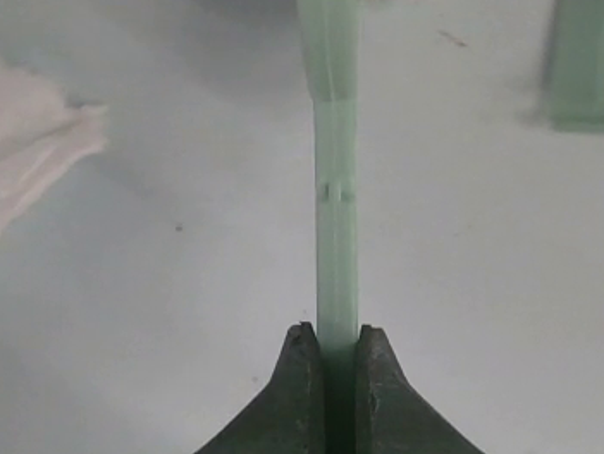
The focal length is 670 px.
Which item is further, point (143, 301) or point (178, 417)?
point (178, 417)

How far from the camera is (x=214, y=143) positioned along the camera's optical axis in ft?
0.78

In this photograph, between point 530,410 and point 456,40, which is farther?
point 530,410

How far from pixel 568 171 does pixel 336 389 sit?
0.17m

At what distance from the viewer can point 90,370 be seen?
27.8cm

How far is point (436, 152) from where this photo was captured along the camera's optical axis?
23.4 cm

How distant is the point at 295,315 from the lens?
263mm

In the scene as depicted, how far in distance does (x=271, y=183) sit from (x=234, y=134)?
2.1cm

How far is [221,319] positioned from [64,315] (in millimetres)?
61

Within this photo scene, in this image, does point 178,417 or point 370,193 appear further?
point 178,417

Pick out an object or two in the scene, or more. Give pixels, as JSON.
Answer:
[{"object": "thin green sweeper blade", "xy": [326, 33]}]

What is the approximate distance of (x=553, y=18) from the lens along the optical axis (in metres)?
0.21

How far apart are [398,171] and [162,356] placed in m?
0.12

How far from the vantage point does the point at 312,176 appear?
0.788ft

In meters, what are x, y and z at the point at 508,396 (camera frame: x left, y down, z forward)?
(-0.086, 0.071, 0.273)

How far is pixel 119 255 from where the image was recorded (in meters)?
0.26

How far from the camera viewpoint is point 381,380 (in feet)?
0.35

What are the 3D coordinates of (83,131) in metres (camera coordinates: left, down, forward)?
(0.075, -0.033, 0.238)
